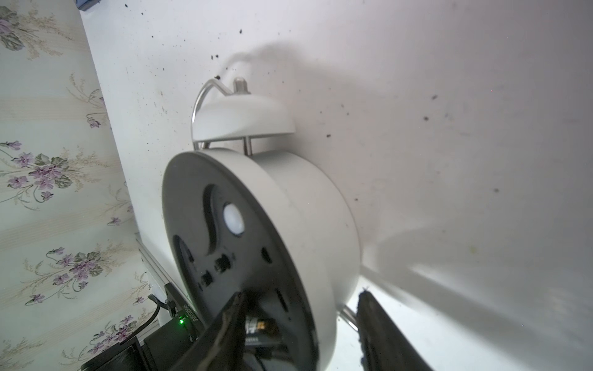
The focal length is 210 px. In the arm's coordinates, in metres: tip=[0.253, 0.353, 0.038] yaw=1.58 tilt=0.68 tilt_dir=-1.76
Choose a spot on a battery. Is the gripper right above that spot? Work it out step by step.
Battery: at (260, 326)
Spot straight below the gripper: (299, 302)
Offset right in the image: about -0.006 m
Offset up in the image: about -0.001 m
Image right, in the arm's axes = (cos(yaw), sin(yaw)) = (cos(1.58), sin(1.58)) = (-0.009, 1.000)
Image up, in the arm's axes = (-sin(yaw), cos(yaw)) = (-1.000, -0.009)
Move = offset right * image right + offset up * image up = -0.006 * (-0.009, 1.000) + (-0.001) * (-1.000, -0.009) = (0.001, -0.006) m
Goal = tip + move = (0.253, 0.353) + (0.001, -0.006) = (0.254, 0.347) m
Distance to move = sqrt(0.001^2 + (-0.006)^2) = 0.006 m
Lined up (within 0.02 m)? 0.006 < 0.02, so yes
